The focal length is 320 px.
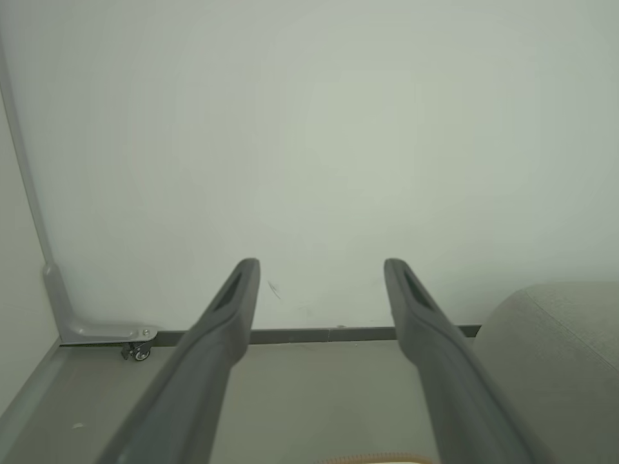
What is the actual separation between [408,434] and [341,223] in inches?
20.04

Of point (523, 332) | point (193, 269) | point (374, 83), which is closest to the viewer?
point (523, 332)

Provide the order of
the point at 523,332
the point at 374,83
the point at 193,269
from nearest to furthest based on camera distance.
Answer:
the point at 523,332, the point at 374,83, the point at 193,269

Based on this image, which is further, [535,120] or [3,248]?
[535,120]

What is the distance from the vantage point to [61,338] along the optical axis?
723 millimetres

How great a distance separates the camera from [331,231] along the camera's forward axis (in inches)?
30.45

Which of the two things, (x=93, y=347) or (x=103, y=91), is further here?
(x=93, y=347)

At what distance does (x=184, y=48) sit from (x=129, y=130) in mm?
197

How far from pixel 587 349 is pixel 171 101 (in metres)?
0.868

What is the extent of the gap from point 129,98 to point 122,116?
0.038 metres

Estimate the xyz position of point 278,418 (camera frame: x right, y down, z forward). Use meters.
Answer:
(-0.069, 0.418, 0.672)

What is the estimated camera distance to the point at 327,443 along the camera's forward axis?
24.60 inches

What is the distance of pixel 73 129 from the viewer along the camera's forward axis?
2.088ft

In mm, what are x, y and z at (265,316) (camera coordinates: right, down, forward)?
(-117, 234, 849)

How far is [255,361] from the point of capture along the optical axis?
81.5cm

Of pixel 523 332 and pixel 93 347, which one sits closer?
pixel 523 332

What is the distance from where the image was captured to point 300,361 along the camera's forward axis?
82.7cm

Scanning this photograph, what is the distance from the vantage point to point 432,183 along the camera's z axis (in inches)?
29.45

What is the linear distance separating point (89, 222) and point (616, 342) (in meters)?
1.026

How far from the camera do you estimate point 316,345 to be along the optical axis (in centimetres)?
88.4

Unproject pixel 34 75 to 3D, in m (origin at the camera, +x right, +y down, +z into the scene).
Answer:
(-0.516, -0.296, 0.596)

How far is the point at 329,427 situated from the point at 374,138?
2.141 feet

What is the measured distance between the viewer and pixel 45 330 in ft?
2.241
